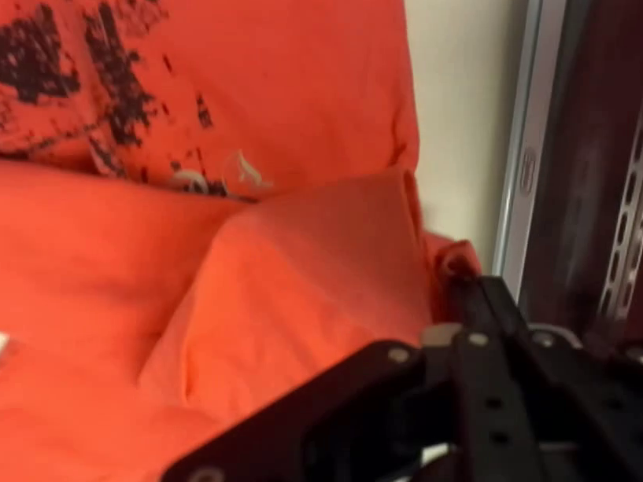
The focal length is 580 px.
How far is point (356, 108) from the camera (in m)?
0.32
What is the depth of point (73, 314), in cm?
27.8
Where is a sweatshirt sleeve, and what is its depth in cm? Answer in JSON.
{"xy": [32, 252], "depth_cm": 26.0}
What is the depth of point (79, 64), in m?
0.27
